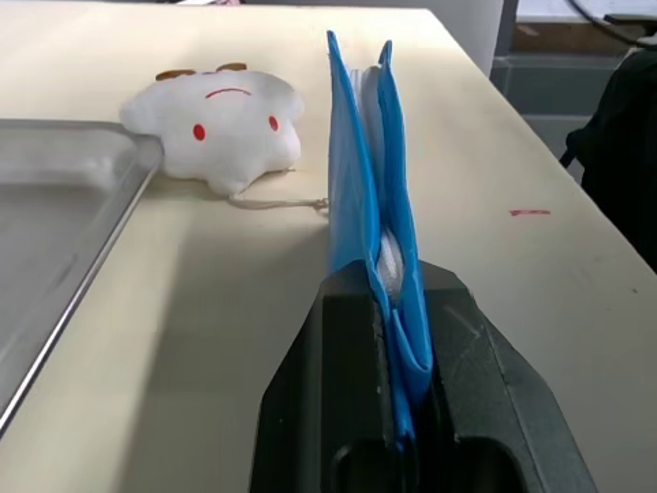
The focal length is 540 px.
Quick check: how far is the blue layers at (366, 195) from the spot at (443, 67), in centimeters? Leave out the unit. 39.2
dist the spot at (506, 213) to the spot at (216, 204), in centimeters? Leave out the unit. 13.8
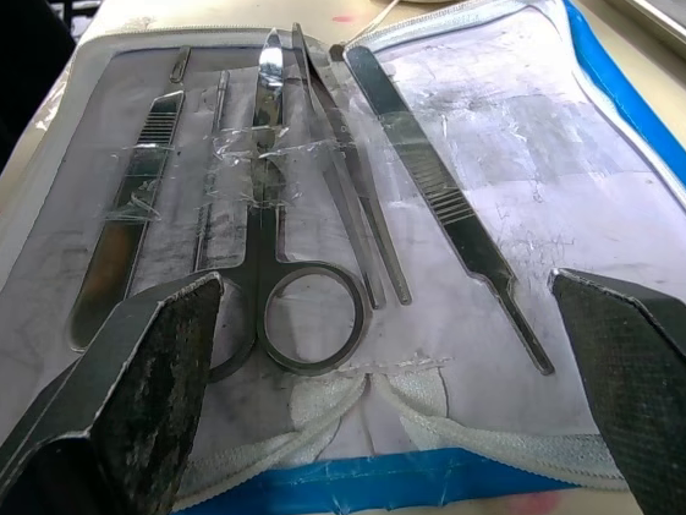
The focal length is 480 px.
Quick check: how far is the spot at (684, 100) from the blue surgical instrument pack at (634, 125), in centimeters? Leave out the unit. 2.6
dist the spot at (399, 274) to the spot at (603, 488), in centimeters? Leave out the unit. 5.4
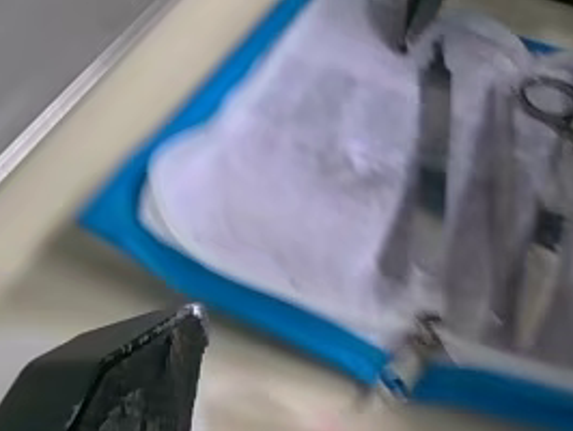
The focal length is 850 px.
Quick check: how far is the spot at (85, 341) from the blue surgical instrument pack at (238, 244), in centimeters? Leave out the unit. 14.6
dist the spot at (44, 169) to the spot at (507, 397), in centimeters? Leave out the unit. 14.5
